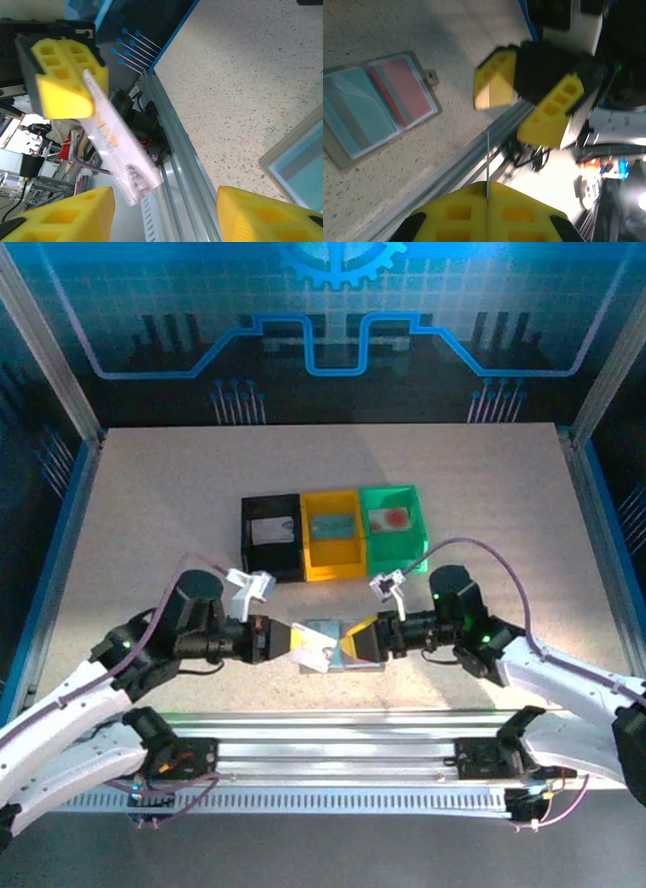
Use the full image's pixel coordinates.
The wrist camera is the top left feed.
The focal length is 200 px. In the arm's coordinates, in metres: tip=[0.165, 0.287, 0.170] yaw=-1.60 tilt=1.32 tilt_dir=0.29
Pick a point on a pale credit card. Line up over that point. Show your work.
Pale credit card: at (121, 156)
Where the gripper would land: (311, 237)
Offset right in the image ~ -0.030 m
Offset up in the image ~ 0.031 m
Image right, in the arm's axes = (cos(yaw), sin(yaw)) = (cos(-1.60), sin(-1.60)) = (-0.029, -1.000)
Image up, in the arm's axes = (-sin(yaw), cos(yaw)) = (1.000, -0.029)
Move = offset right * image right + offset up * image up = -0.030 * (-0.029, -1.000) + 0.031 * (1.000, -0.029) = (0.032, 0.029) m
New position = tip + move = (0.165, 0.287) + (0.032, 0.029) = (0.197, 0.316) m
Length of the move = sqrt(0.032**2 + 0.029**2) = 0.043 m
Already lined up (within 0.02 m)? 0.043 >= 0.02, so no
